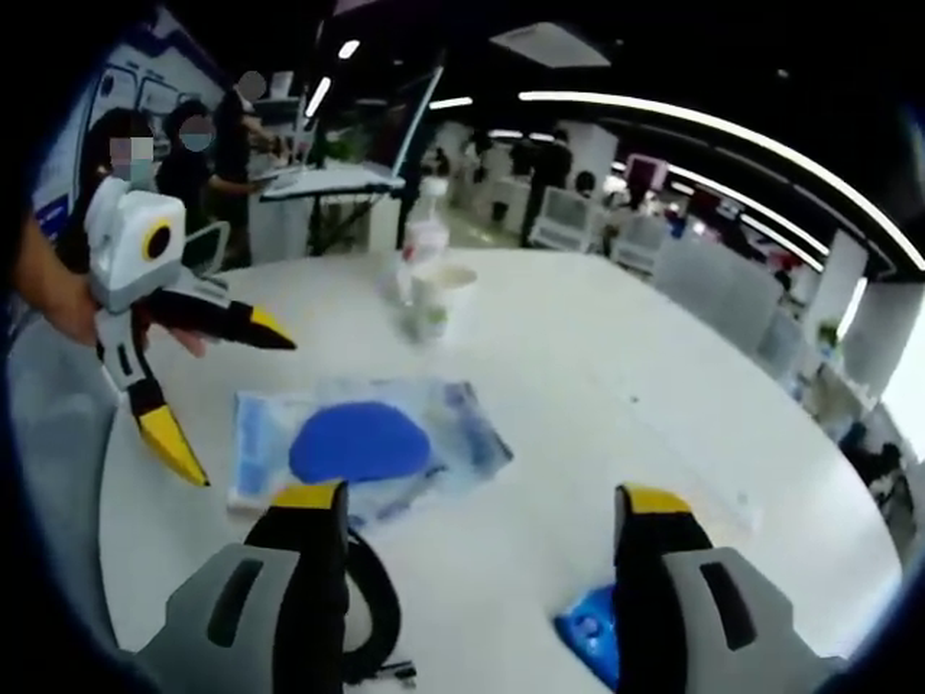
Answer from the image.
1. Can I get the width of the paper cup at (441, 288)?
about 62 mm
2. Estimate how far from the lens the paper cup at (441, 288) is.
about 308 mm
